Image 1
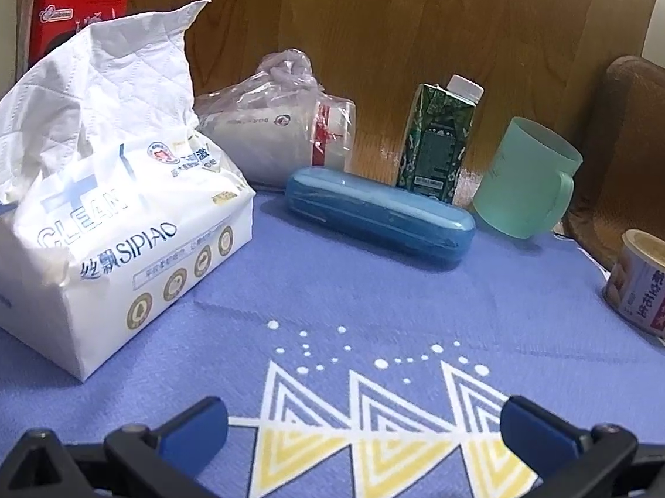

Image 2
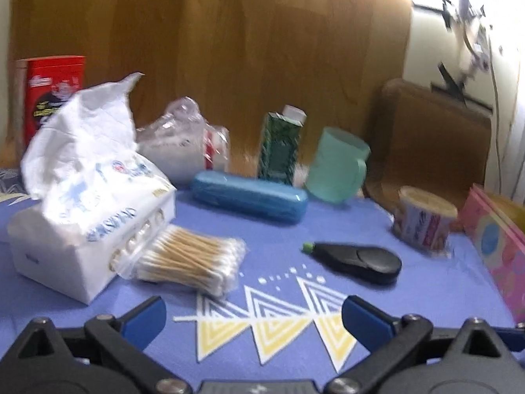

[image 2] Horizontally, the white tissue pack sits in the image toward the left.
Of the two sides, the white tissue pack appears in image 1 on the left.
